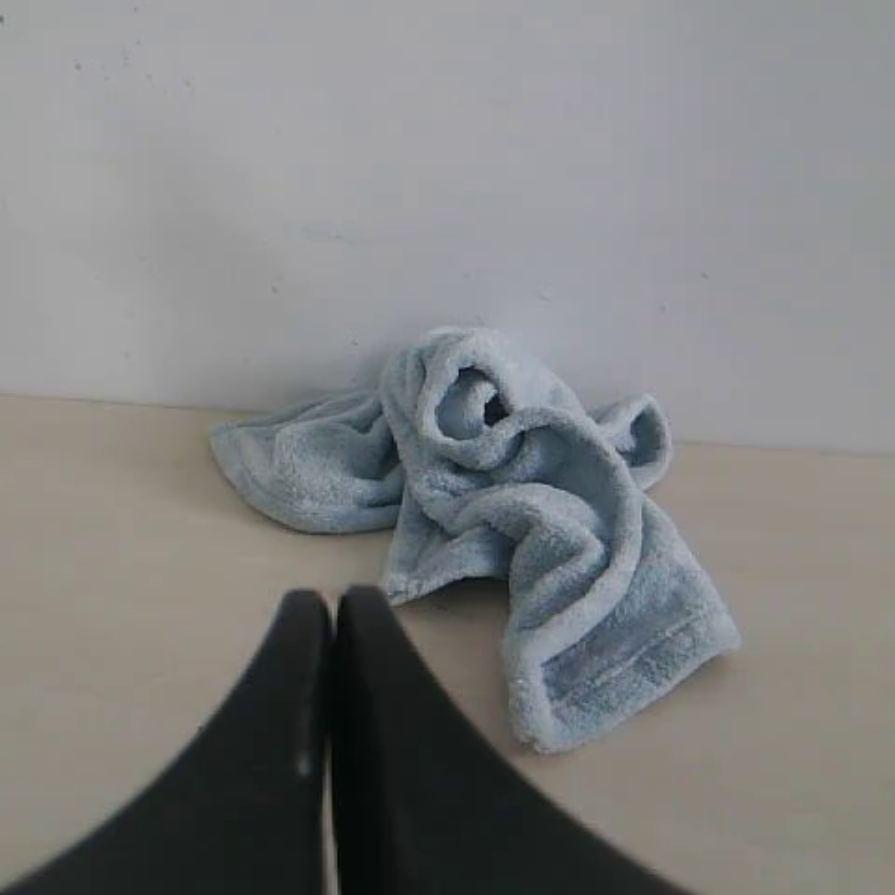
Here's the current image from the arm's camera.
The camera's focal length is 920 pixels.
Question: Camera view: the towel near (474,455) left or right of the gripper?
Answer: My answer: right.

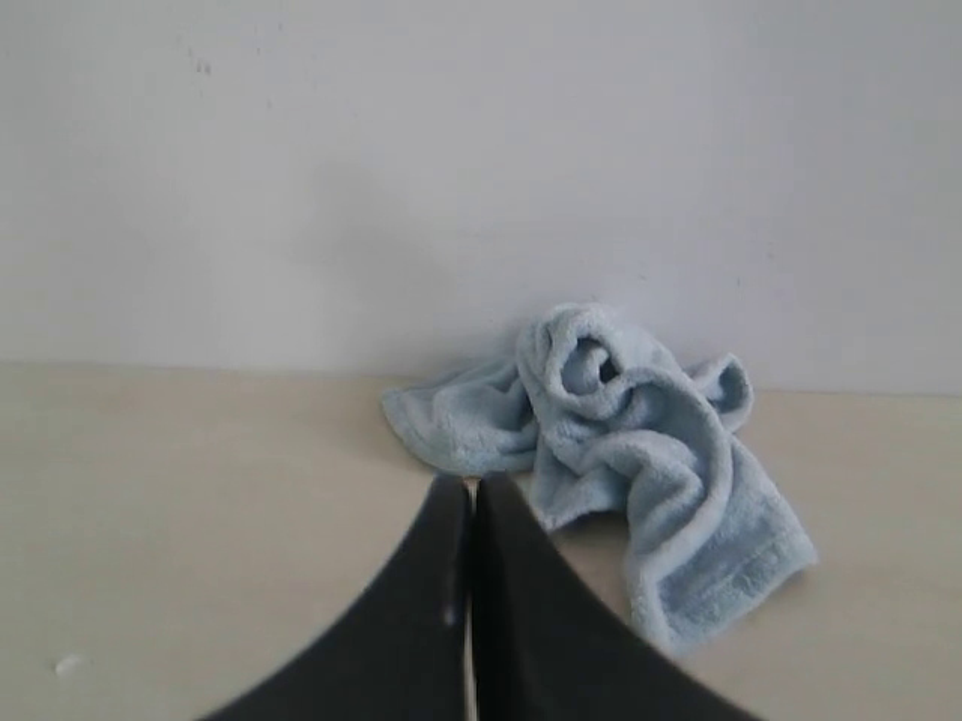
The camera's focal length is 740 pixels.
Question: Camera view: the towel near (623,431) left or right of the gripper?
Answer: My answer: right.

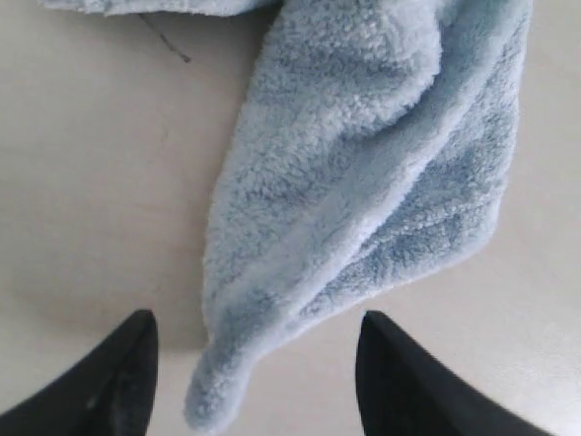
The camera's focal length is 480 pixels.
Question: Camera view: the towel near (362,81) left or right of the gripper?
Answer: My answer: right.

